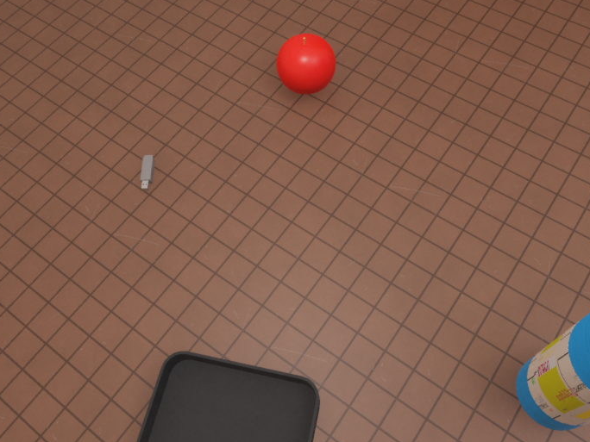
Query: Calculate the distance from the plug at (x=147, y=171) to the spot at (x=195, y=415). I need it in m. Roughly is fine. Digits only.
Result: 0.32
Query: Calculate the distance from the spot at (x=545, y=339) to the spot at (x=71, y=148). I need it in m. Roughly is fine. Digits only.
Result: 0.65
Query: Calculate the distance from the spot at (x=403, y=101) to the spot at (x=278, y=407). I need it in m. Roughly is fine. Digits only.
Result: 0.44
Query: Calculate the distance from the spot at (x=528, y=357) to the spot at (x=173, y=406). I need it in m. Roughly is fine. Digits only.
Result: 0.38
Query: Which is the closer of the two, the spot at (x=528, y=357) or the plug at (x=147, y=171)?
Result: spot at (x=528, y=357)
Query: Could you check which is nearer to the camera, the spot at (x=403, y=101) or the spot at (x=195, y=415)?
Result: spot at (x=195, y=415)
